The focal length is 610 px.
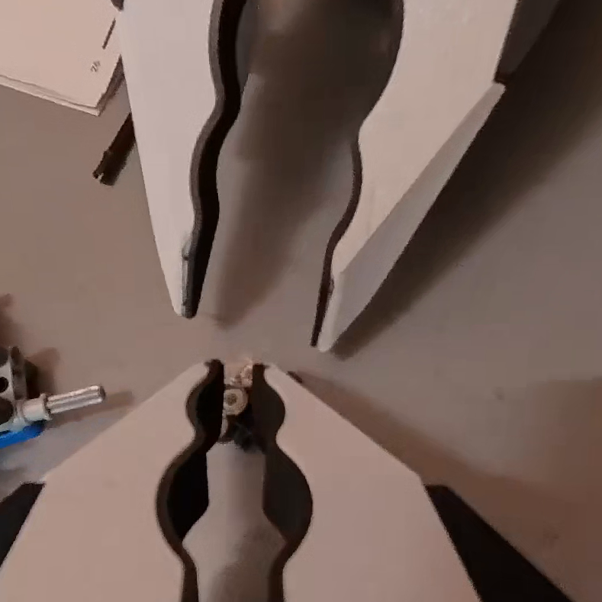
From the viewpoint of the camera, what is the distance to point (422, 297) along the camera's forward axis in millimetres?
172

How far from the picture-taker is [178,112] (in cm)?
13.6

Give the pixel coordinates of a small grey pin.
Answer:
(236, 400)

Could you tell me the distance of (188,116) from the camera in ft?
0.446

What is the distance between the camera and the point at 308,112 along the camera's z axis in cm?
20.1

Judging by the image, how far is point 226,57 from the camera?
13.9 cm

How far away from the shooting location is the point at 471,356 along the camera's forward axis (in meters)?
0.164

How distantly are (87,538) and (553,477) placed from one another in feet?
0.378

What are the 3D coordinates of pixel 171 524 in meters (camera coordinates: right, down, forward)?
(-0.020, 0.035, 0.089)

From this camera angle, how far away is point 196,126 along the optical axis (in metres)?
0.136

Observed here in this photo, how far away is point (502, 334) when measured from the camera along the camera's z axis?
6.54 inches

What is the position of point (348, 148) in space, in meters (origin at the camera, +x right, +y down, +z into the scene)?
(0.012, -0.040, 0.194)
